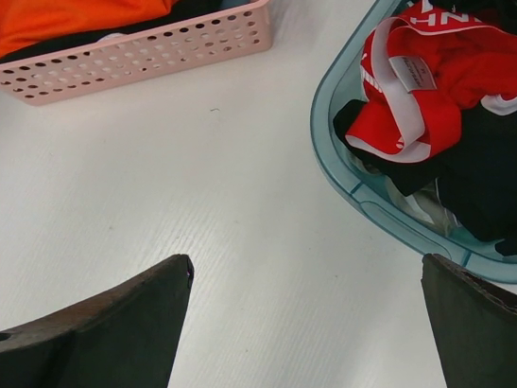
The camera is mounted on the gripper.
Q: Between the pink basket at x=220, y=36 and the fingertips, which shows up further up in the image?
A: The pink basket at x=220, y=36 is further up in the image.
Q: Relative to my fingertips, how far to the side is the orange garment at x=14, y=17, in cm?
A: About 26.6 cm left.
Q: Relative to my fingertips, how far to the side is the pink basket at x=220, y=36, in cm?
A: About 8.2 cm left.
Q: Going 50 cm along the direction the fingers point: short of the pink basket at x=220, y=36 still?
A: no
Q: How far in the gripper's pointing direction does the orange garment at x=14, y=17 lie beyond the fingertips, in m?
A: About 0.289 m, forward only.
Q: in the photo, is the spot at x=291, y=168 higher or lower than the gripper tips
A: The spot at x=291, y=168 is higher in the photo.
